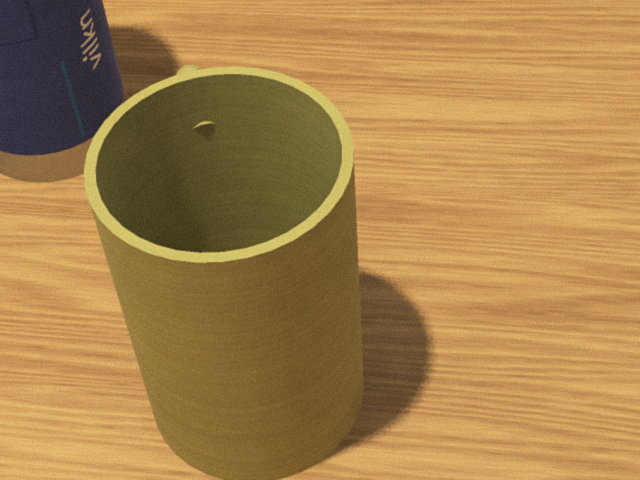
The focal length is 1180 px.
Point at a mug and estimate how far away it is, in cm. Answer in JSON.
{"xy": [252, 314], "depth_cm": 29.8}
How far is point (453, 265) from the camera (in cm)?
41.5
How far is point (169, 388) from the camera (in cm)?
33.4
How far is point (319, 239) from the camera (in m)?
0.292
